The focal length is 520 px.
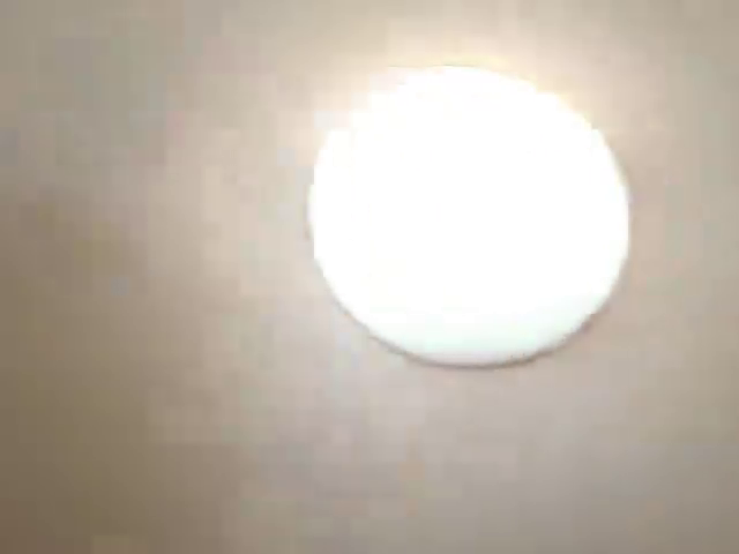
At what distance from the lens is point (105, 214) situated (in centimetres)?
8.2

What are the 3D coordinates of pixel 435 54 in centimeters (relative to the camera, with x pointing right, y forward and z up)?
(1.1, 8.3, 3.5)

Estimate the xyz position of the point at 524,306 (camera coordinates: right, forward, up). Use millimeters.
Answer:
(25, 84, -5)

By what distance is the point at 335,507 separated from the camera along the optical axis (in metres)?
0.079

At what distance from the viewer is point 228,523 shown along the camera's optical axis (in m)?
0.077

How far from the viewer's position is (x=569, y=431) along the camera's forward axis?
0.272 feet

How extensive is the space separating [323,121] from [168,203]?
1.12 inches

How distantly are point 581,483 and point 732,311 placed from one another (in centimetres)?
3.8

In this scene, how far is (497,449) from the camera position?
0.082m

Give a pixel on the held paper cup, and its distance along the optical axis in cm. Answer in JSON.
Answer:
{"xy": [462, 221], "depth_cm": 8.4}

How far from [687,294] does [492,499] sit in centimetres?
4.6

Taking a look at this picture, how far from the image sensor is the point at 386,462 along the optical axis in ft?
0.266

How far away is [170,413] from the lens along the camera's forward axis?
79mm

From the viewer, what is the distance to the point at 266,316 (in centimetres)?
8.4

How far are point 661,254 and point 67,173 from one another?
9.7 cm
